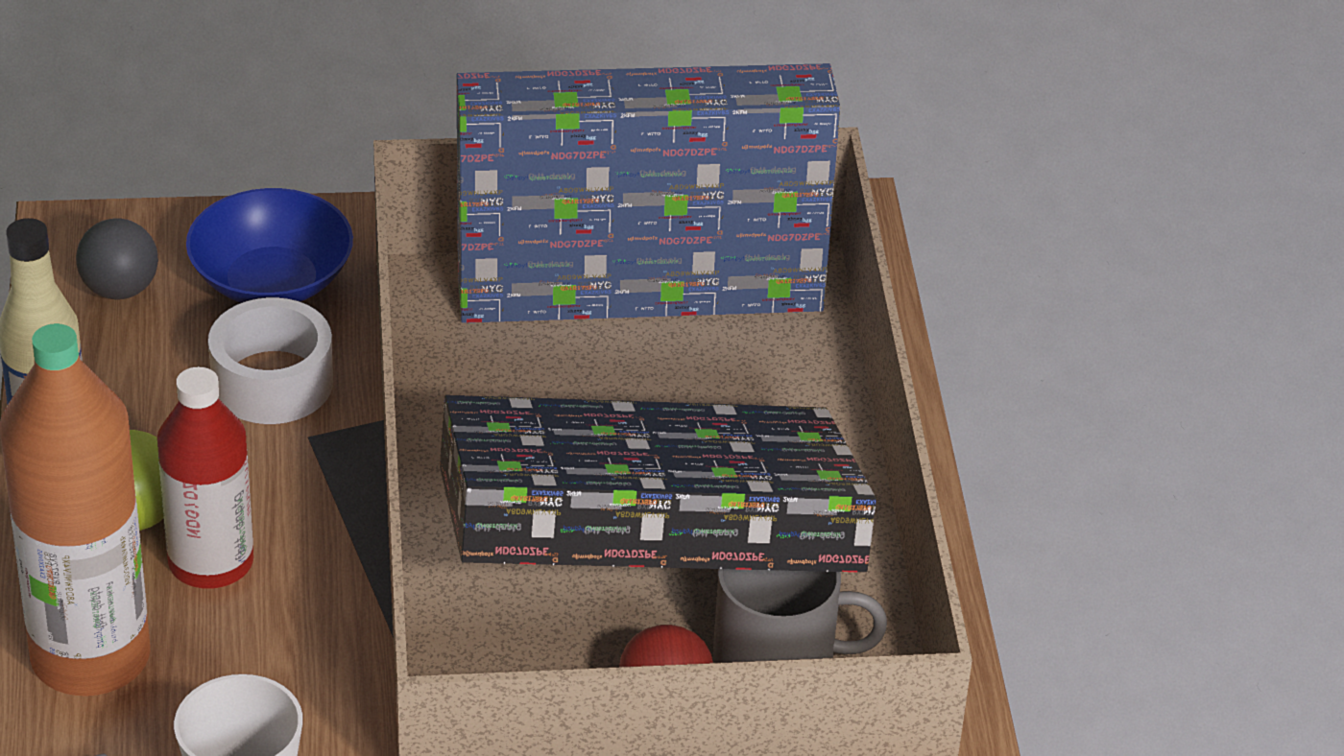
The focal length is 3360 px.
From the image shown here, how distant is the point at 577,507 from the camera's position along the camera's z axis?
2362mm

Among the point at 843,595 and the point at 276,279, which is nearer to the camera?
the point at 843,595

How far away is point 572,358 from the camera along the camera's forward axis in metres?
2.737

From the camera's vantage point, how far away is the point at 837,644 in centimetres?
247.8

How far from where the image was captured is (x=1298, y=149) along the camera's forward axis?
13.546 feet

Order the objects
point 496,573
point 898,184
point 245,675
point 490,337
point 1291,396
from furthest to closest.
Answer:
point 898,184, point 1291,396, point 490,337, point 496,573, point 245,675

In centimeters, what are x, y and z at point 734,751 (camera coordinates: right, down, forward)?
(4.5, 26.6, 239.1)

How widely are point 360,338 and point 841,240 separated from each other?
1.379ft

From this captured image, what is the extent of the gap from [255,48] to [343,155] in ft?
0.795

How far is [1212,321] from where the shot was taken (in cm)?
388.4

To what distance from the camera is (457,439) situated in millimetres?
2428

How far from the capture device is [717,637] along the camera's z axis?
2.467m

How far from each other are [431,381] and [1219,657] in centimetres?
113.0

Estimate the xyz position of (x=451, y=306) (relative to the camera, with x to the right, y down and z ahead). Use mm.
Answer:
(-182, -59, 2778)

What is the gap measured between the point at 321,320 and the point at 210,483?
0.874ft

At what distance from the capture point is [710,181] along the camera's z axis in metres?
2.690

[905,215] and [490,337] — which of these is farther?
[905,215]
